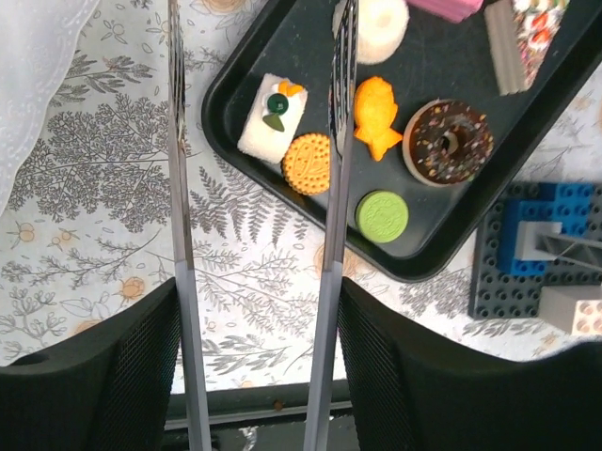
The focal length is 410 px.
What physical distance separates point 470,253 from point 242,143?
0.231 m

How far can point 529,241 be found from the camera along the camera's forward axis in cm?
34.4

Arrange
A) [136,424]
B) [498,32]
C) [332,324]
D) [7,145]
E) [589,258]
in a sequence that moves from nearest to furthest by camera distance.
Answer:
[136,424] < [332,324] < [7,145] < [589,258] < [498,32]

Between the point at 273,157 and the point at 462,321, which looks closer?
the point at 273,157

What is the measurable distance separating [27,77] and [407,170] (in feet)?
0.998

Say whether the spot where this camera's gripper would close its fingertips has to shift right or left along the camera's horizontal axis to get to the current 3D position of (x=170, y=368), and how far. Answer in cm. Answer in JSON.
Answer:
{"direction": "left", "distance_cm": 2.4}

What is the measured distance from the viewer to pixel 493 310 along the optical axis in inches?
15.07

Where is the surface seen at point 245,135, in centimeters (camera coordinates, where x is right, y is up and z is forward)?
(-4.0, 6.4, 28.6)

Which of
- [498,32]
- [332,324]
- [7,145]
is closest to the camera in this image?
[332,324]

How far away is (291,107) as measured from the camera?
275 millimetres

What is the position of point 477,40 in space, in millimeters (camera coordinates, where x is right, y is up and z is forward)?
(145, 153, 347)

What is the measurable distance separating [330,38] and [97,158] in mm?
206

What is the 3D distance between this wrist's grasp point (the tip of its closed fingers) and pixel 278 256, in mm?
197

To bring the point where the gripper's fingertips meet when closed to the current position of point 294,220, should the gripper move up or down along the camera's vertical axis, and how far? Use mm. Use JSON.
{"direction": "up", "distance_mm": 25}

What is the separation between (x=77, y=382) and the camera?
59 millimetres

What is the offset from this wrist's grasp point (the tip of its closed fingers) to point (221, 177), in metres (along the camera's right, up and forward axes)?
(-0.050, 0.060, 0.176)

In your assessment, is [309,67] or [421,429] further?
[309,67]

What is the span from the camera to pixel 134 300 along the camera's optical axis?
1.072 ft

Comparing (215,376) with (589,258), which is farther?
(215,376)

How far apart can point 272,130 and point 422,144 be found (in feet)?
0.399

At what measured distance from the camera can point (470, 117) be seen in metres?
0.326

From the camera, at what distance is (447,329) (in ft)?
1.274

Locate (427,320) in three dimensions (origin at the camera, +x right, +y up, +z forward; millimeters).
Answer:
(116, -88, 383)

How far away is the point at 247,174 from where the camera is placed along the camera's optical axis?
30.3cm

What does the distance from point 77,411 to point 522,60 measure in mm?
370

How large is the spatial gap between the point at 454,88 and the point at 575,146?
0.424 ft

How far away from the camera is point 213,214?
0.328 m
